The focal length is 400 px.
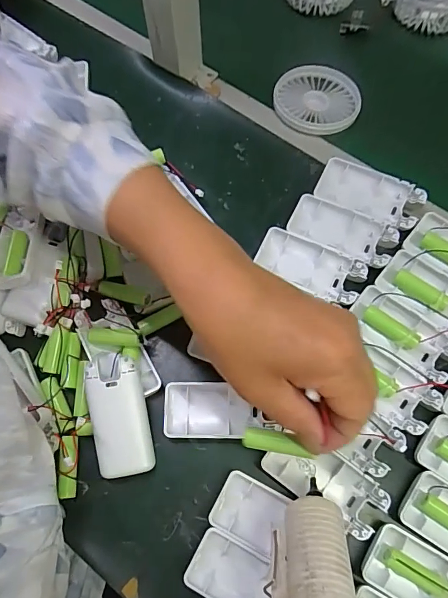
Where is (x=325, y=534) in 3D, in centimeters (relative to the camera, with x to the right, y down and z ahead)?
(6.5, 15.2, 23.8)

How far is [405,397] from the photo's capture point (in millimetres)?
332

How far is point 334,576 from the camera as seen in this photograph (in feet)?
0.704

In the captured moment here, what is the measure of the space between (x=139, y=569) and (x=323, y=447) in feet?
0.592

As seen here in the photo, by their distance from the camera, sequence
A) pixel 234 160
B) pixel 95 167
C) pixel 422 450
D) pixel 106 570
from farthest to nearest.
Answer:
pixel 234 160 → pixel 422 450 → pixel 106 570 → pixel 95 167

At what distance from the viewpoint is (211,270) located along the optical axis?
219 mm

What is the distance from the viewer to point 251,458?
0.315m

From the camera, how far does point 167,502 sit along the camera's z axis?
0.305 metres

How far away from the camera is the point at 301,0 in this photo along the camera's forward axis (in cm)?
54.4

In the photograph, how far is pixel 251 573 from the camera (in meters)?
0.281

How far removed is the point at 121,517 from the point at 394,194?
1.243 ft

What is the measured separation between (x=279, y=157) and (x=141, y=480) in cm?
33.6

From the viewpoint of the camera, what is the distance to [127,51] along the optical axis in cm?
48.7

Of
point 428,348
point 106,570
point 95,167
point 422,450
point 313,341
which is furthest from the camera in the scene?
point 428,348

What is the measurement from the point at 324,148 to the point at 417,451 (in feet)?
0.991

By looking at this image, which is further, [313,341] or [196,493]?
[196,493]

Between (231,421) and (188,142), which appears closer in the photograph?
(231,421)

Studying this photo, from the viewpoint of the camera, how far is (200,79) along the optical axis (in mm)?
486

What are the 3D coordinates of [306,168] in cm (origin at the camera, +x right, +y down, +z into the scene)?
(8.0, -12.1, 42.8)

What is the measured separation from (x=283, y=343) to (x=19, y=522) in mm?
206

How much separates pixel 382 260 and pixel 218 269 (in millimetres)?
210

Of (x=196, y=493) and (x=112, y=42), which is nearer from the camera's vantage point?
(x=196, y=493)

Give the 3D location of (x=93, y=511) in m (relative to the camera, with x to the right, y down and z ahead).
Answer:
(-0.107, 0.175, 0.300)
